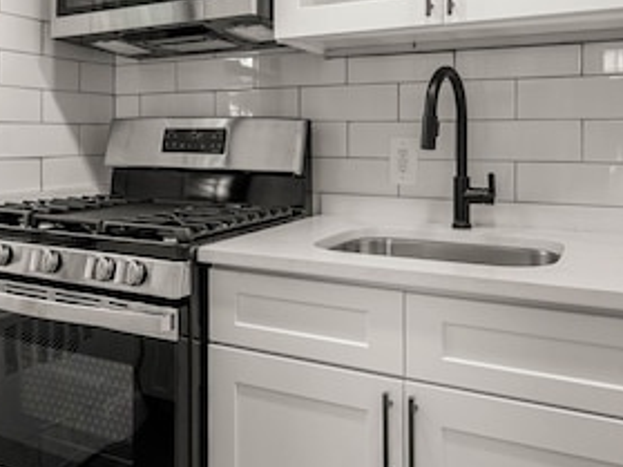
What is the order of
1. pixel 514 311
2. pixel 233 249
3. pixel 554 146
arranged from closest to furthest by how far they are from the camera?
pixel 514 311, pixel 233 249, pixel 554 146

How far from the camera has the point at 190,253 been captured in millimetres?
1545

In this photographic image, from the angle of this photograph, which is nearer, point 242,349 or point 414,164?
point 242,349

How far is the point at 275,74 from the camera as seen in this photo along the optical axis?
217 cm

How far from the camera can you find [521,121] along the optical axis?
1876 mm

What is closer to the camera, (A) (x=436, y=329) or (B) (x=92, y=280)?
(A) (x=436, y=329)

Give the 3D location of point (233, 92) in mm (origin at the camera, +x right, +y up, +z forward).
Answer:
(-261, 472, 2244)

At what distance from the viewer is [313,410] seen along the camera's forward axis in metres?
1.50

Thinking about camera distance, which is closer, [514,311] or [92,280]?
[514,311]

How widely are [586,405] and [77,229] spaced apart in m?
1.18

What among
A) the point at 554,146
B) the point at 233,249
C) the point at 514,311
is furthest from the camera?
the point at 554,146

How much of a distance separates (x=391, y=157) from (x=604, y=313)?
92 centimetres

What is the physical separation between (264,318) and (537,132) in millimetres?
909

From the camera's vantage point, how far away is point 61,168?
7.60 ft

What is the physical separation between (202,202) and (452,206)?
791 mm

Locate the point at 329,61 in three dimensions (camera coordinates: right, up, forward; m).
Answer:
(0.05, 0.53, 2.08)

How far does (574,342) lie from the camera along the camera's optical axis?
125 cm

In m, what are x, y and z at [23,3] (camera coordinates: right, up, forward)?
(-0.93, 0.74, 2.13)

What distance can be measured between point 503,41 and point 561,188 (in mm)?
425

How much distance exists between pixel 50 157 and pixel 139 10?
2.11ft

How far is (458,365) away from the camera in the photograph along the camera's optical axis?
4.44 feet

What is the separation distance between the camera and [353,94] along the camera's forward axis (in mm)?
2066

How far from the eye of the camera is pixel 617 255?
152cm
